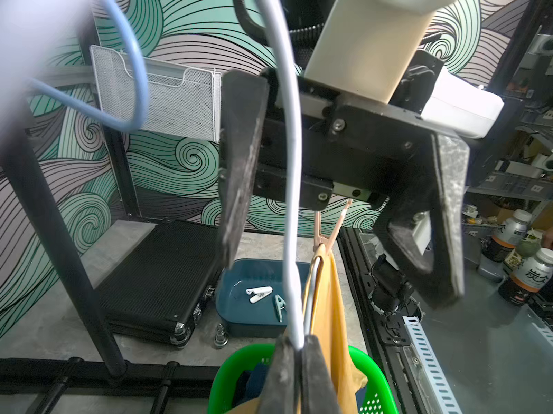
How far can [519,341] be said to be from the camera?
20.45 inches

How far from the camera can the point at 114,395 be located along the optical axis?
396 millimetres

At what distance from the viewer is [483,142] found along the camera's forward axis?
321 mm

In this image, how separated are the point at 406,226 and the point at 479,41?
2.336 ft

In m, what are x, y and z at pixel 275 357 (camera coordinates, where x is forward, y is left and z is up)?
(0.077, 0.000, -0.047)

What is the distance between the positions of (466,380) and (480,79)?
690mm

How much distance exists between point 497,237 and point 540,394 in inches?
16.16

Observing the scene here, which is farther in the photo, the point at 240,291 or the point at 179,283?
the point at 240,291

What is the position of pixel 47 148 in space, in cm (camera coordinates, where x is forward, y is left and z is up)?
(53.9, 48.7, 11.7)

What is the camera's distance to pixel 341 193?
166 mm

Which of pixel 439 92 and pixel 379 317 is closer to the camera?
pixel 439 92

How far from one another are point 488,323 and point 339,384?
28.05 inches

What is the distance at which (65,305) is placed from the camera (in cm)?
51.8

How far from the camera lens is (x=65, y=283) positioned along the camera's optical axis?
27.6cm

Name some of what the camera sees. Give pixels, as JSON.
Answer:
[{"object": "white plastic hanger", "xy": [294, 179]}]

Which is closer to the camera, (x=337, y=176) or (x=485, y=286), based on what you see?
(x=337, y=176)

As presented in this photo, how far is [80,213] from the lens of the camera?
25.12 inches

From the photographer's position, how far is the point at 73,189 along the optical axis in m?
0.610
